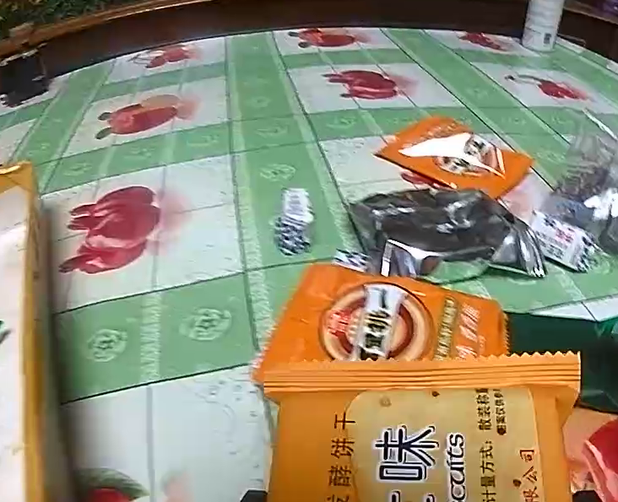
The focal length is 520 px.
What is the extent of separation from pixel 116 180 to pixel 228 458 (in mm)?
239

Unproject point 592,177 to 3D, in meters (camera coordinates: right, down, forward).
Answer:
(0.155, -0.048, 0.259)

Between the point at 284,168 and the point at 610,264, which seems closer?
the point at 610,264

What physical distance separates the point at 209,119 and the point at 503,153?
235mm

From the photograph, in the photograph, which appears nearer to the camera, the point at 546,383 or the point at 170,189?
the point at 546,383

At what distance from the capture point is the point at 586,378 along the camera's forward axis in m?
0.183

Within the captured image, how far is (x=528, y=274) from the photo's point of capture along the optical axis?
0.789 feet

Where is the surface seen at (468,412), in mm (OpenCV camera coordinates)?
(36, 37, 110)

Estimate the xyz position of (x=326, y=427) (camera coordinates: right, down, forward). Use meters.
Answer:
(0.003, 0.040, 0.113)

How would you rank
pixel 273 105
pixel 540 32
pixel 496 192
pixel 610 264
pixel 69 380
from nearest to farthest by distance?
pixel 69 380
pixel 610 264
pixel 496 192
pixel 273 105
pixel 540 32

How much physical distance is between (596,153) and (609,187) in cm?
2.7

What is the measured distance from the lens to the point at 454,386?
11.7cm

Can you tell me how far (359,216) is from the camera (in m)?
0.258

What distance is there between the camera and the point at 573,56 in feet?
2.044

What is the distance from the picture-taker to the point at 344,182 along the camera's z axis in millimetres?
324

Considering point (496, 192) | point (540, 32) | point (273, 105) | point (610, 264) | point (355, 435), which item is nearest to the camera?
point (355, 435)

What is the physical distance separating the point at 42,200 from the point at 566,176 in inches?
13.55

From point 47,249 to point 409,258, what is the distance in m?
0.214

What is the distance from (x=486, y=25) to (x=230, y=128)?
1229 mm

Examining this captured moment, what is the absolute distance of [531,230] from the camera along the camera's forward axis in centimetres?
25.2

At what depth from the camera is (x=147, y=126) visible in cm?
42.4

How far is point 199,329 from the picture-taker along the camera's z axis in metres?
0.227
